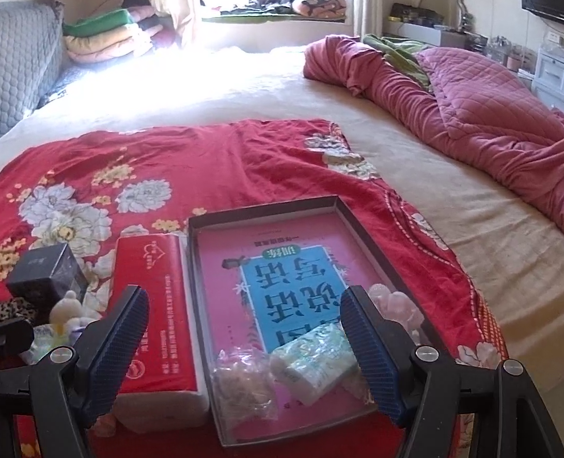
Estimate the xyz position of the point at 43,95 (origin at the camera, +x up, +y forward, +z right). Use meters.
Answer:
(0.632, 1.116, -1.135)

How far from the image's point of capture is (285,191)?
20.92 inches

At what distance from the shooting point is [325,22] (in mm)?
2607

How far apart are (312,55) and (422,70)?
0.424 metres

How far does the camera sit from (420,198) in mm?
530

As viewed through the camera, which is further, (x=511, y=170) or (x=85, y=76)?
(x=85, y=76)

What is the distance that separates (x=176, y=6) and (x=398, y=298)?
9.017 ft

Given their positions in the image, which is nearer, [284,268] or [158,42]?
[284,268]

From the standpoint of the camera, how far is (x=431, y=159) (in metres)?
0.664

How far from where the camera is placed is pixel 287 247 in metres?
0.424

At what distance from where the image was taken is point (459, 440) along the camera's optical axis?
9.45 inches

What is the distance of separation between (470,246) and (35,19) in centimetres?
200.5

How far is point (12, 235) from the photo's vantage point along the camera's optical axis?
1.327 ft

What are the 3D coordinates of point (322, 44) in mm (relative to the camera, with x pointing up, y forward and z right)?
(692, 1058, 168)

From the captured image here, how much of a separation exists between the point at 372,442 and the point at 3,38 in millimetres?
1682

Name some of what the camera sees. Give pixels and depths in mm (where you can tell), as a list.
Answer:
- pink plush (396, 306): 277 mm
- clear bag (244, 378)
- small tissue packet (316, 358): 248 mm
- tray (201, 224): 428 mm

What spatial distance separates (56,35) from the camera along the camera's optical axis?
1.211 metres
